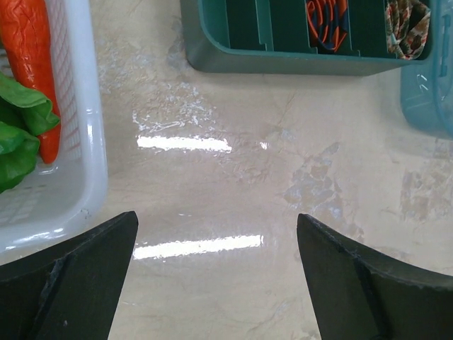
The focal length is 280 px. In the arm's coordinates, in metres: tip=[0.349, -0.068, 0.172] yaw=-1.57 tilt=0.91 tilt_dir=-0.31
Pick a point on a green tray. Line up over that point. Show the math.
Green tray: at (231, 35)
Going straight down, the gripper lands at: (166, 195)
Offset right in the image ~ 0.070 m
Offset up in the image ~ 0.181 m
Image right, in the arm's axes = (cos(yaw), sin(yaw)) = (cos(-1.57), sin(-1.57)) = (0.001, -1.000)
Image up, in the arm's axes = (-sin(yaw), cos(yaw)) = (1.000, 0.001)
Move = offset right * image right + offset up * image up = 0.070 * (0.001, -1.000) + 0.181 * (1.000, 0.001) = (0.181, -0.070) m
Target = tip + move = (0.349, -0.068) + (0.181, -0.070) = (0.530, -0.138) m
Distance to move = sqrt(0.181**2 + (-0.070)**2) = 0.194 m
Lined up to begin with (within 0.02 m)? 0.194 >= 0.02, so no
